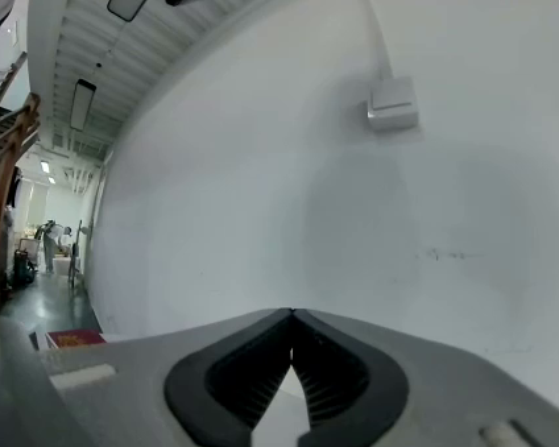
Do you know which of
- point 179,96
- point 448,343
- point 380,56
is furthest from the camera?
point 179,96

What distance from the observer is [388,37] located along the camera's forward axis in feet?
1.024

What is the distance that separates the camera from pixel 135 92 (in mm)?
1707

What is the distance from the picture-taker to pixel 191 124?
0.763m

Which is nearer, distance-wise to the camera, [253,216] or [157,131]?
[253,216]

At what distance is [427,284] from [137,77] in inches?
101.18

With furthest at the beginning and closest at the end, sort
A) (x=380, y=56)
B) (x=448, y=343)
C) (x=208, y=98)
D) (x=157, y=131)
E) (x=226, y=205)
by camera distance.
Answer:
(x=157, y=131), (x=208, y=98), (x=226, y=205), (x=380, y=56), (x=448, y=343)

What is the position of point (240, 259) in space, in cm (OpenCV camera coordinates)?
(-9.3, 8.5, 47.3)

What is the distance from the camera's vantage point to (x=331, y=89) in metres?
0.387

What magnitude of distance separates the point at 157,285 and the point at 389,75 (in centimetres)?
99.5

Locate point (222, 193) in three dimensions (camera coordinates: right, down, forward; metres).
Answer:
(-0.162, -0.084, 0.551)

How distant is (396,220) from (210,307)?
50.0 cm

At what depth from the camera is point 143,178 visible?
1040 millimetres

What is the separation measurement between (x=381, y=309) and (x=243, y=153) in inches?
19.12

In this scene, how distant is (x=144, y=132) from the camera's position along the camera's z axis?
127.1cm

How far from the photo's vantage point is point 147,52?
3.979 ft

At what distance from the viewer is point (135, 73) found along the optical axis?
1429 millimetres

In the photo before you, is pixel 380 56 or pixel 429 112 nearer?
pixel 429 112

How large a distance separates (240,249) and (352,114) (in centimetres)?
39.2

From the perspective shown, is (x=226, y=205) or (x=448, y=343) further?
(x=226, y=205)

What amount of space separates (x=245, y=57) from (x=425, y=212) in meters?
0.812

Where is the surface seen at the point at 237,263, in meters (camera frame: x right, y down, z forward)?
(-0.101, 0.096, 0.477)

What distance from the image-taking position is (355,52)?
0.361m
